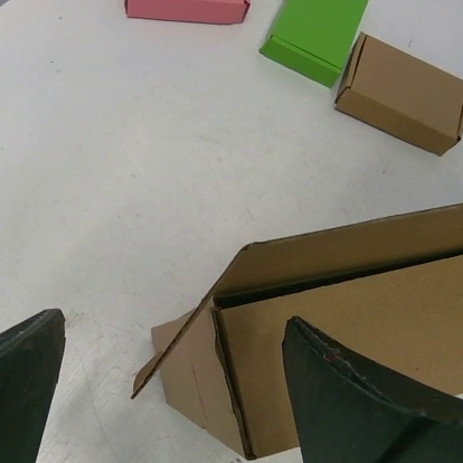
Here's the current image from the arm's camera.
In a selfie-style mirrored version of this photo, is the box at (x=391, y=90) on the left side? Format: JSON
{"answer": "yes"}
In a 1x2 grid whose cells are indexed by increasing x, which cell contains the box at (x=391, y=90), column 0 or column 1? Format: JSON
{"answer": "column 1"}
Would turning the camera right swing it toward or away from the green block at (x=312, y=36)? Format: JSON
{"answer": "toward"}
